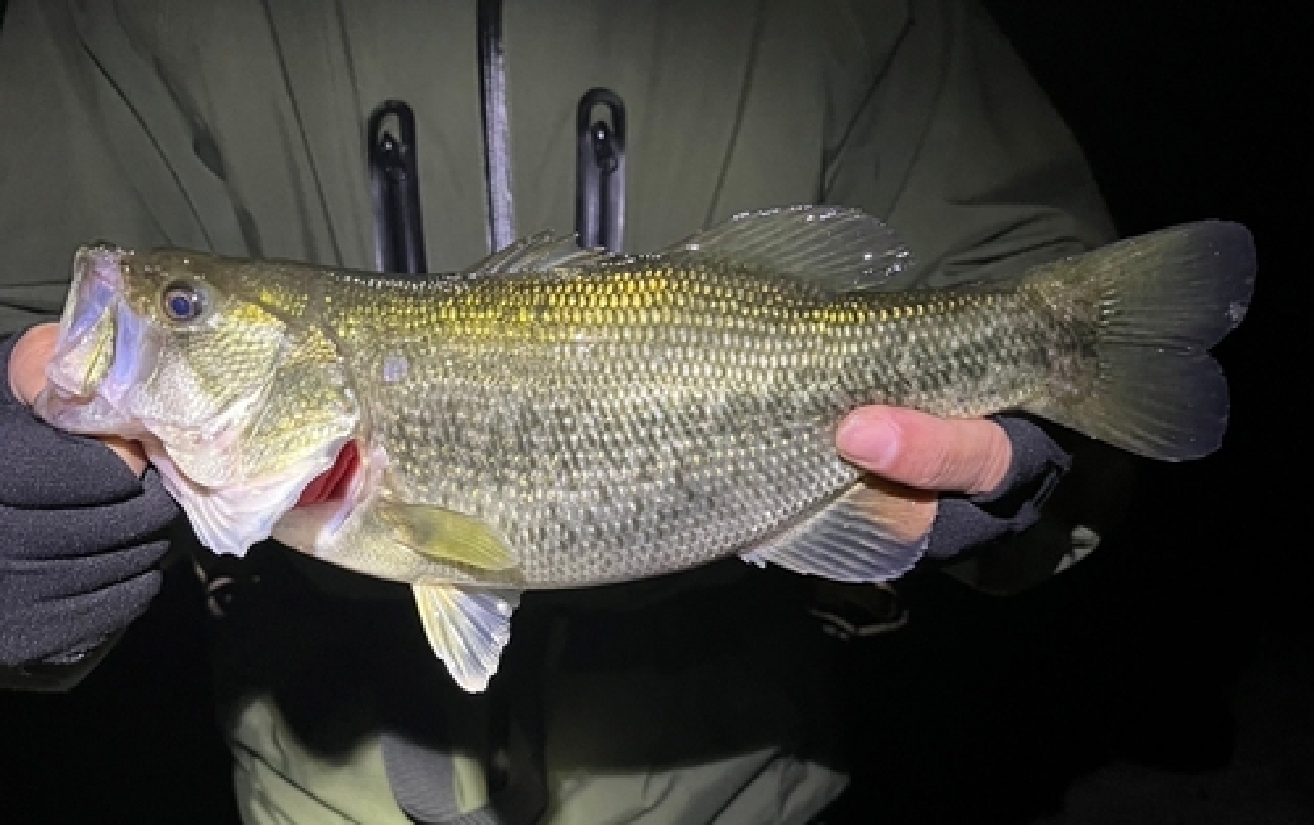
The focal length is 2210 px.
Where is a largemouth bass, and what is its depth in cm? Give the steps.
Position in the image: (616, 398)
Edge pixels: (48, 419), (1236, 324)
Apparent size = sqrt((1236 - 48)^2 + (419 - 324)^2) = 1192 px
Real size ≈ 40.0 cm
Depth = focal length * real size / apparent size = 2210 * 40.0 / 1192 = 74.2 cm
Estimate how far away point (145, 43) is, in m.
0.804
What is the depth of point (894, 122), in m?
0.837
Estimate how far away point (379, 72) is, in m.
0.804
